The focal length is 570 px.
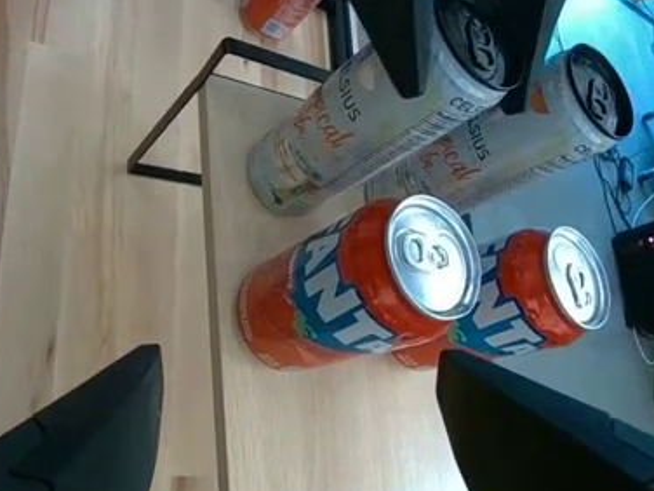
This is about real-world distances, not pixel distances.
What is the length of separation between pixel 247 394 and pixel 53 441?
0.24 m

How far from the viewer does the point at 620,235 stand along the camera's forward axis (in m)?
2.88

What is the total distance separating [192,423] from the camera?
0.43 m

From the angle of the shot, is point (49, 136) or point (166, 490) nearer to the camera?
point (166, 490)

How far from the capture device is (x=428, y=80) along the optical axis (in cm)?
24.9

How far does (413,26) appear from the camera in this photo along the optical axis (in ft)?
0.73

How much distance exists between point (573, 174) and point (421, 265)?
283.7 cm

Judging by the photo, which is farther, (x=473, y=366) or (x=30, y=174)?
(x=30, y=174)

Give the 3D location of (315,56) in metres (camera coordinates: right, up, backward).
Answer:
(-0.015, 0.213, -0.651)

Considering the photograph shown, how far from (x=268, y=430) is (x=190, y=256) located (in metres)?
0.21

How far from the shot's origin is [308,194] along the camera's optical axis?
328mm

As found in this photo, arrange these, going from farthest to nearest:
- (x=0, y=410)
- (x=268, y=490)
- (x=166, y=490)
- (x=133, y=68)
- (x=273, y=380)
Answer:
(x=133, y=68) > (x=166, y=490) > (x=0, y=410) > (x=273, y=380) > (x=268, y=490)

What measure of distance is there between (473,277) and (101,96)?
36.4 centimetres

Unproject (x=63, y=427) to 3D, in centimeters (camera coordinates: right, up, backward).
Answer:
(-3.3, -2.3, -6.7)

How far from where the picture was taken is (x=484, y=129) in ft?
1.07

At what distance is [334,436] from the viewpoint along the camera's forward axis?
32.8 centimetres

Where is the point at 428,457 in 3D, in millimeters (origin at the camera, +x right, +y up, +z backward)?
(65, -137, -367)

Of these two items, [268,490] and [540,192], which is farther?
[540,192]

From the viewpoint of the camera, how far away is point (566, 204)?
105.82 inches

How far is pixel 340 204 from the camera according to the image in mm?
390

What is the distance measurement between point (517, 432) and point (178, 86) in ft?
1.64

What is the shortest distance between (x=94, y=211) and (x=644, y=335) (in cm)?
284.9

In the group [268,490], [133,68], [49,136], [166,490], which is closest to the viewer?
[268,490]
